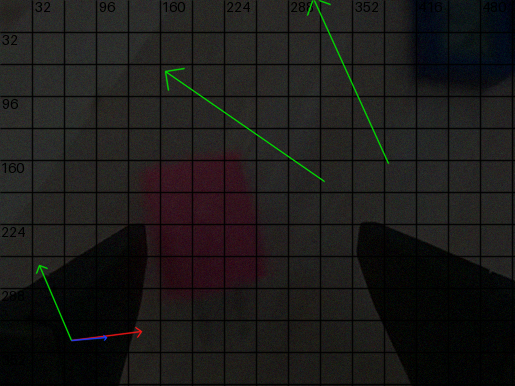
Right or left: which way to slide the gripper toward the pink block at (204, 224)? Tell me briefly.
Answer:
Easy: left.
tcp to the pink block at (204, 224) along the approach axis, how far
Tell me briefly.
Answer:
0.2 inches in the pointing direction.
